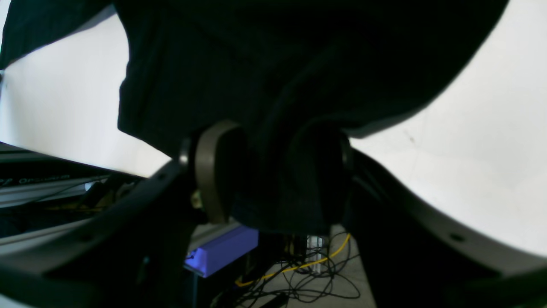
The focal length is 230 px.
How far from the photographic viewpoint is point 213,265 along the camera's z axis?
0.32 meters

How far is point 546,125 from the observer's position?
89mm

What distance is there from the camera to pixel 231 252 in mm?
339

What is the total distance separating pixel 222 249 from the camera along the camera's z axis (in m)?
0.32
